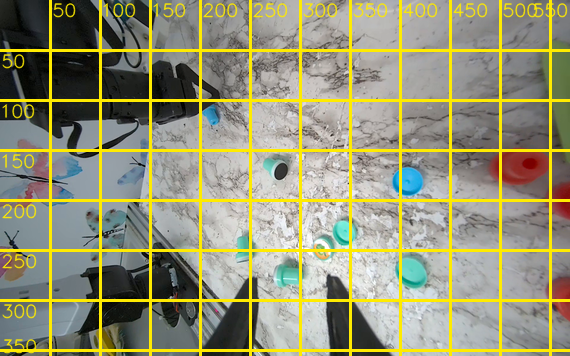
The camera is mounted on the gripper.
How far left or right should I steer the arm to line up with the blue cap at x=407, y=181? Right 4.7 inches.
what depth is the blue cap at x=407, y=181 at 7.9 inches.
